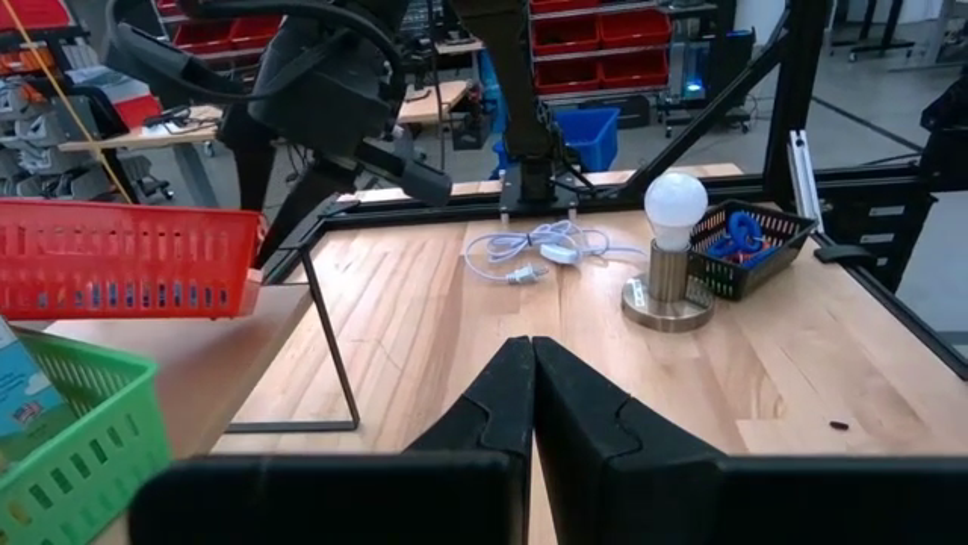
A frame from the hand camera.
Query: What's the range from the camera to the white bulb?
(A) 33.2 cm
(B) 47.0 cm
Result: (B) 47.0 cm
Query: What's the range from the camera to the black basket located at [734, 280]?
(A) 52.5 cm
(B) 12.9 cm
(C) 26.0 cm
(D) 6.4 cm
Result: (A) 52.5 cm
Query: What's the range from the camera to the green basket located at [68, 489]?
(A) 19.4 cm
(B) 1.9 cm
(C) 4.1 cm
(D) 8.9 cm
Result: (A) 19.4 cm
Query: I'm curious how wide the white bulb is.
(A) 8.4 cm
(B) 5.3 cm
Result: (B) 5.3 cm
